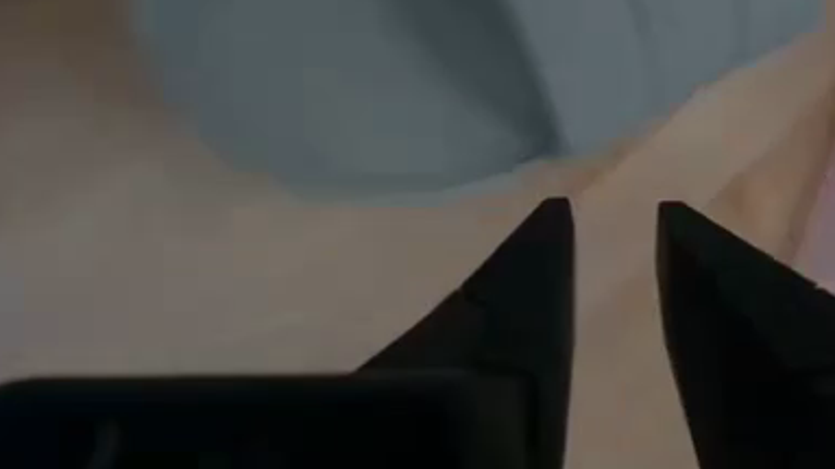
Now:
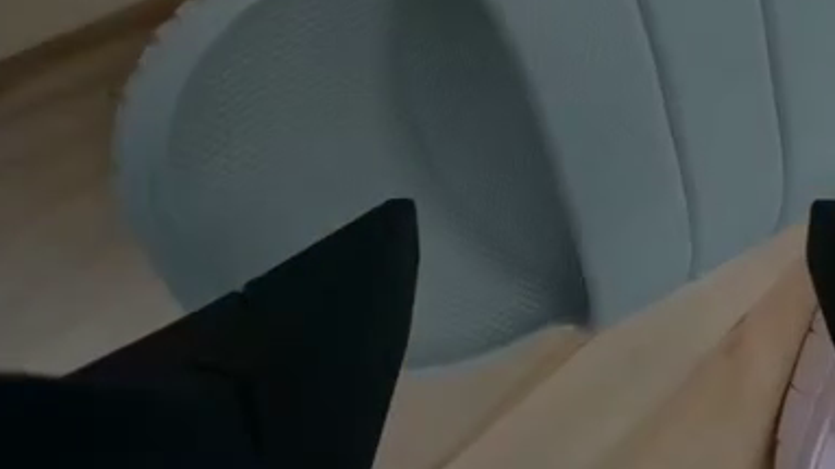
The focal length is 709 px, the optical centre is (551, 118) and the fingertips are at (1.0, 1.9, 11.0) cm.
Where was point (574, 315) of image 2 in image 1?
[549, 151]
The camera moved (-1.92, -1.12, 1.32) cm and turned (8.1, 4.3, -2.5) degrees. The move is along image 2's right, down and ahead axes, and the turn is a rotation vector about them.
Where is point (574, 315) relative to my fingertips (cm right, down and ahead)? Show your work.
Match in image 1: (549, 151)
Lens distortion: small
Corrected for the turn = (549, 151) rotated by (-8.1, -4.3, 2.5) degrees = (491, 252)
Disparity in x = 491 - 574 = -83 px
Pixels from centre = 491 - 551 = -60 px
Depth = (focal length * move right - pixels from centre * move ahead) / disparity = (709 * (-1.92) - (-60) * 1.32) / (-83) = (-1361.28 - (-79.2)) / (-83) = -1282.08 / (-83) = 15.4 cm
Right of the camera = (x - centre x) * depth / focal length = (574 - 551) * 15.4 / 709 = 0.5 cm
Down from the camera = (y - centre y) * depth / focal length = (315 - 118) * 15.4 / 709 = 4.3 cm
From the fingertips = (right, down, depth) - fingertips = (0.5, 4.3, 15.4) - (1.0, 1.9, 11.0) = (-0.5, 2.4, 4.4) cm
Would the fingertips close on that exact spot? no
